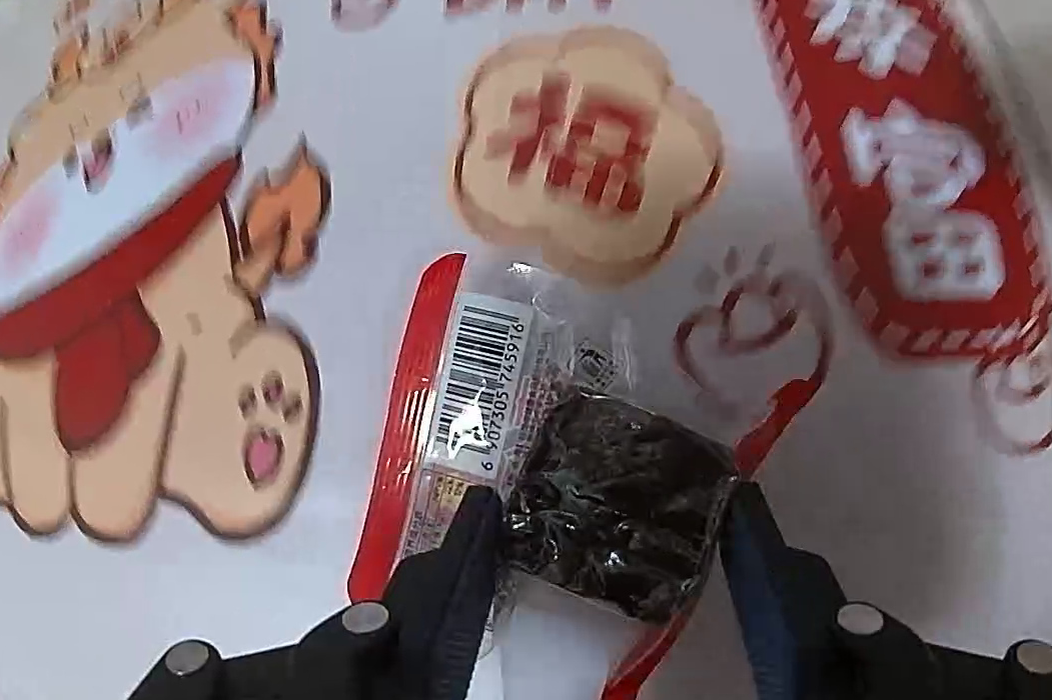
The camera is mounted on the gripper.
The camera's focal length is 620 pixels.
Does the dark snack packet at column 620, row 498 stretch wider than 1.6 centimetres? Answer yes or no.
yes
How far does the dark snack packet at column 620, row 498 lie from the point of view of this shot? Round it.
about 11 centimetres
